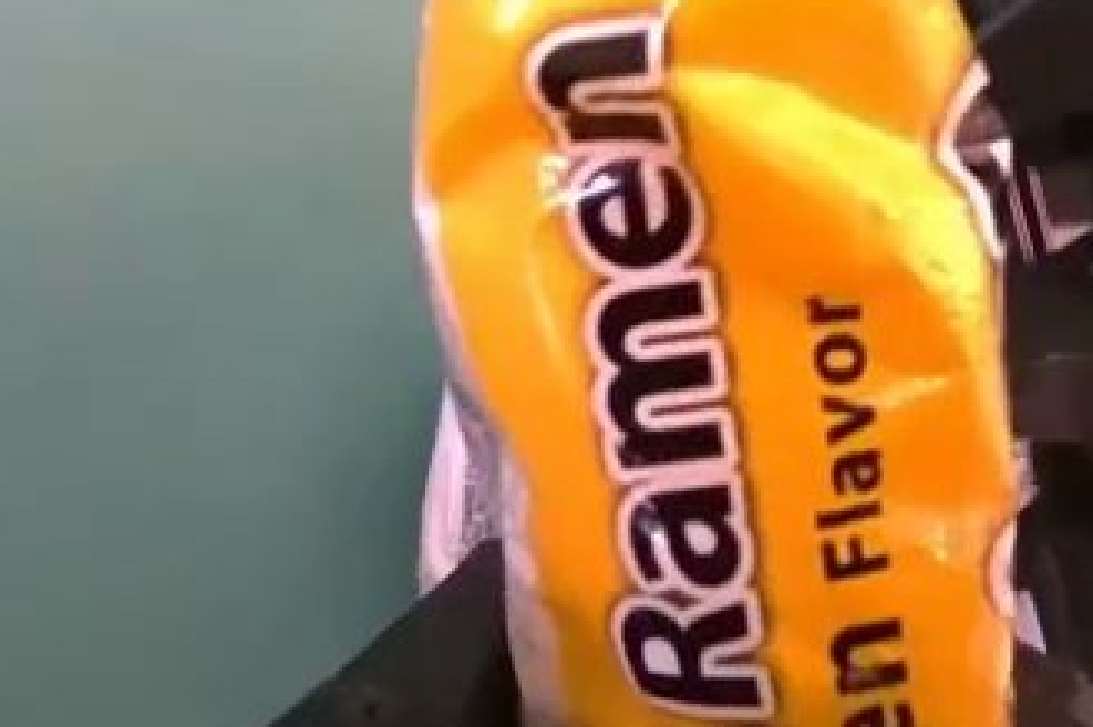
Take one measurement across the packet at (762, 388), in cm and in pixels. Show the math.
Real span ≈ 3.0 cm
Endpoints: (482, 411), (1002, 370)
Span in the image = √((1002 − 482)² + (411 − 370)²) = 522 px
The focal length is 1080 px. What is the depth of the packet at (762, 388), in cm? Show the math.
Distance = focal length × real span ÷ span in the image = 1080 × 3.0 ÷ 522 = 6.2 cm
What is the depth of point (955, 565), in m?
0.062
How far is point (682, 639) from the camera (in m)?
0.065
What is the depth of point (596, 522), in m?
0.065
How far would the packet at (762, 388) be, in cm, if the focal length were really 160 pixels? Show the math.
Distance = focal length × real span ÷ span in the image = 160 × 3.0 ÷ 522 = 0.9 cm
